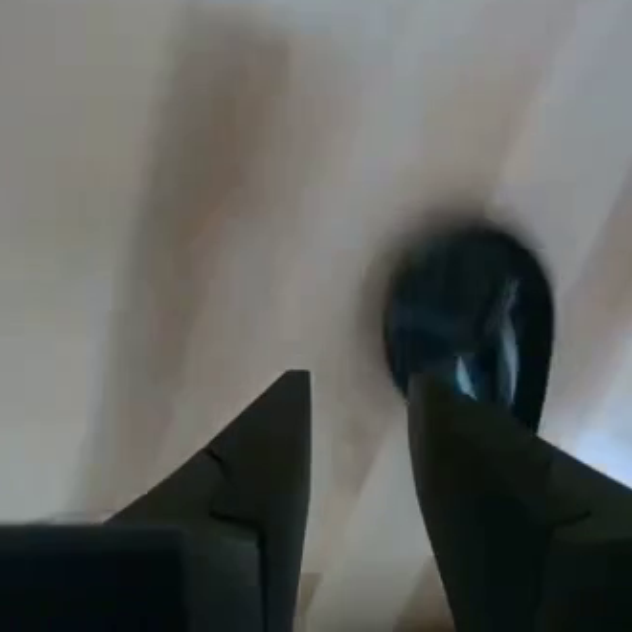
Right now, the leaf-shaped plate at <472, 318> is 2 inches from the gripper tips.
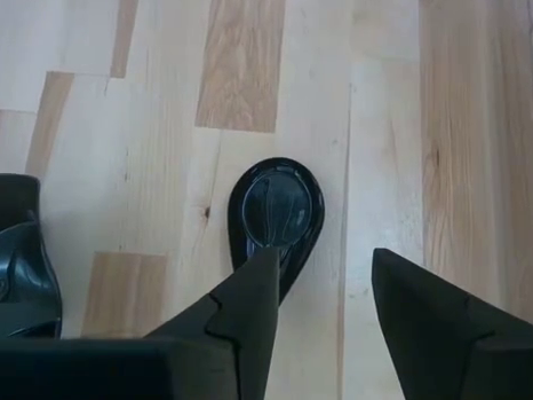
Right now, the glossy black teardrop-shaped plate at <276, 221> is 3 inches from the gripper tips.
